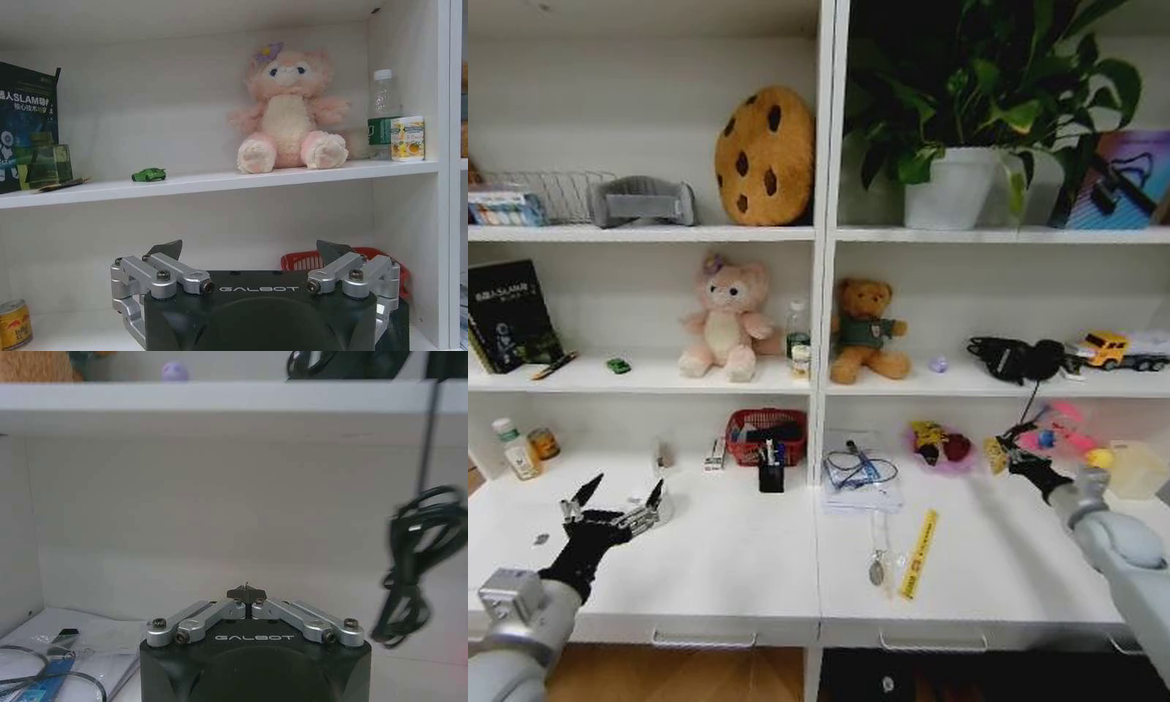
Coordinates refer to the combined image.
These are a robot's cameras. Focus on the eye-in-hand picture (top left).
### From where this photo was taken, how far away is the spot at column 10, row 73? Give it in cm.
58.0 cm

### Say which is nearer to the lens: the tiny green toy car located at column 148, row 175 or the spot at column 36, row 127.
the tiny green toy car located at column 148, row 175

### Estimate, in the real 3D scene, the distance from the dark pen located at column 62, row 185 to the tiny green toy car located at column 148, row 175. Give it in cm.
17.7 cm

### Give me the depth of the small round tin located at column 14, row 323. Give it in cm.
61.4 cm

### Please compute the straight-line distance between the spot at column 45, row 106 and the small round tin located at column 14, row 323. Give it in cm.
48.4 cm

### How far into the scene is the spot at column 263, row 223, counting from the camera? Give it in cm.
73.8 cm

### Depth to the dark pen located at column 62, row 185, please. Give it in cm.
56.1 cm

